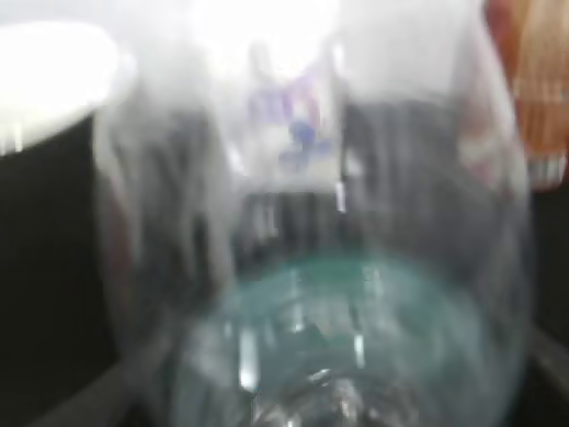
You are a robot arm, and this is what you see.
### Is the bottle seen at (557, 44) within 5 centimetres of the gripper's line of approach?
No.

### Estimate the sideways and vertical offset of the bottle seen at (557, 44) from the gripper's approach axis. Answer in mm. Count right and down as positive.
(77, -58)

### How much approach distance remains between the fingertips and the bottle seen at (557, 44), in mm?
102

